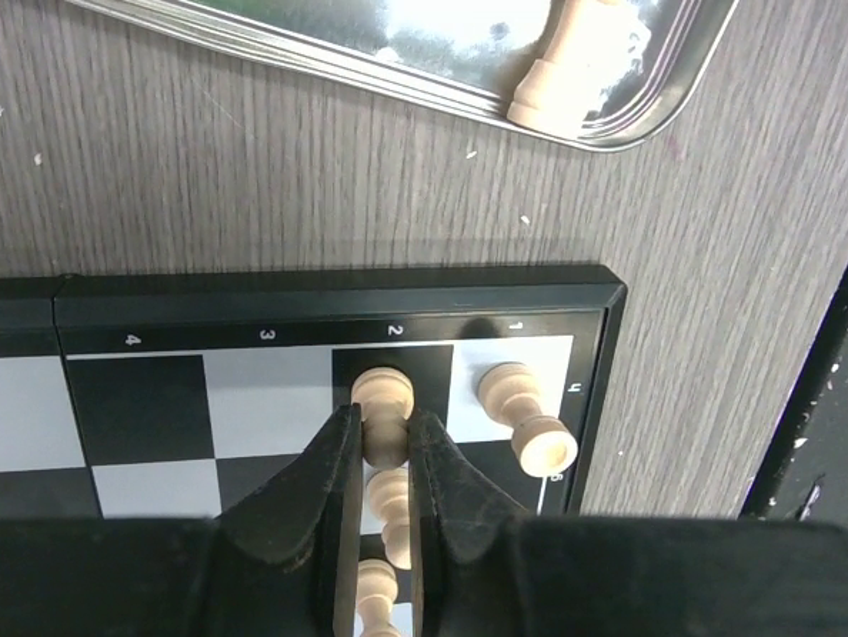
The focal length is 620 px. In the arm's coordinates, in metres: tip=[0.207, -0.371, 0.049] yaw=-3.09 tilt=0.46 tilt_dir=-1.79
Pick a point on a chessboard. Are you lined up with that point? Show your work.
Chessboard: at (122, 396)
Spot straight below the gripper: (375, 402)
Offset right in the image ≈ -0.062 m
Offset up in the image ≈ 0.002 m
Image right, in the arm's axes = (cos(yaw), sin(yaw)) = (cos(-3.09), sin(-3.09)) = (-0.999, -0.052)
Image up, in the arm's axes = (-sin(yaw), cos(yaw)) = (0.052, -0.999)
Move = offset right × image right + offset up × image up = -0.062 × (-0.999, -0.052) + 0.002 × (0.052, -0.999) = (0.062, 0.001) m
Goal = tip + move = (0.207, -0.371) + (0.062, 0.001) = (0.269, -0.370) m
Distance to move = √(0.062² + 0.001²) = 0.062 m
Lined up (within 0.02 m)? 0.062 ≥ 0.02, so no
